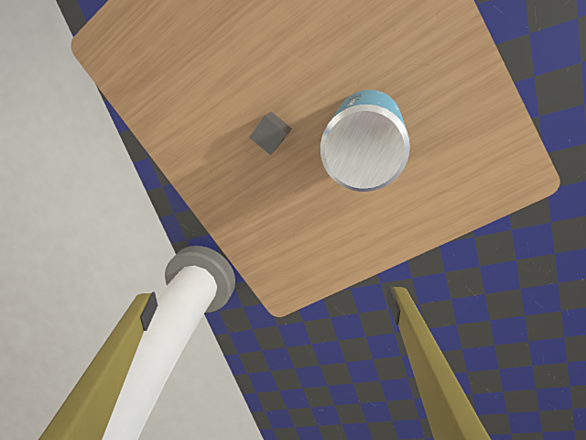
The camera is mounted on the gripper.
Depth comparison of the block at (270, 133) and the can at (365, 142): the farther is the block.
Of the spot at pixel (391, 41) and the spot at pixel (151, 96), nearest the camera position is the spot at pixel (391, 41).
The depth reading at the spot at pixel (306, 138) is 41.8 cm.
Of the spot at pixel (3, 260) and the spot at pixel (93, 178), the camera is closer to the spot at pixel (93, 178).
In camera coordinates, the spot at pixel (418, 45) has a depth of 36.3 cm.
